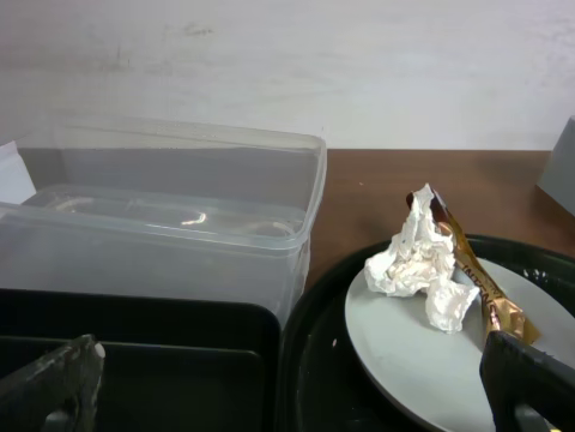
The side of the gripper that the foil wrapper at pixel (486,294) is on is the right.
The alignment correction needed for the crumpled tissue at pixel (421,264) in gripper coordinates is 105 millimetres right and 106 millimetres down.
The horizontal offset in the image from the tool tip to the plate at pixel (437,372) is 105 millimetres right.
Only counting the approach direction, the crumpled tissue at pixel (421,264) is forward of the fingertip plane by 203 millimetres.
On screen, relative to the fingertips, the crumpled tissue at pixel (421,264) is higher.
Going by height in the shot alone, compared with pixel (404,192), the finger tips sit lower.
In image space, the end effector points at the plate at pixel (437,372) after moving down.
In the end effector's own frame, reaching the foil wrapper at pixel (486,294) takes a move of 152 millimetres right, 118 millimetres down and 179 millimetres forward.
